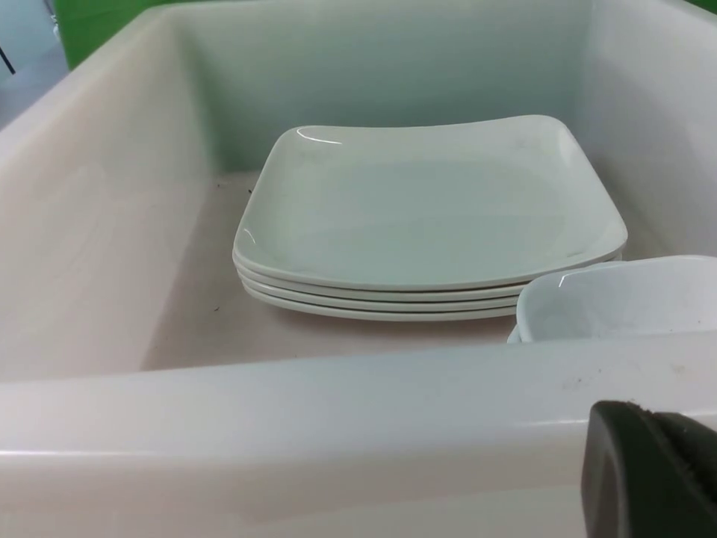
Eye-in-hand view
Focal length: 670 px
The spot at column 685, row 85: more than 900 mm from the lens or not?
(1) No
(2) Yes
(1)

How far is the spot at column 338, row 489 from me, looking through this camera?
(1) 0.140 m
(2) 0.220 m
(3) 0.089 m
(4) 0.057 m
(1)

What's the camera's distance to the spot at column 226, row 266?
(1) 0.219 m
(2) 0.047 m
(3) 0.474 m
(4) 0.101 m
(3)

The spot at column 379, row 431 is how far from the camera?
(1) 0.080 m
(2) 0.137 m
(2)

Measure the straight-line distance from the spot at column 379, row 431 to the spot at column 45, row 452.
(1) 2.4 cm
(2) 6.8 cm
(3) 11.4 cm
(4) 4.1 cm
(2)

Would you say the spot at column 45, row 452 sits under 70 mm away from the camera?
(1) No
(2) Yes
(1)

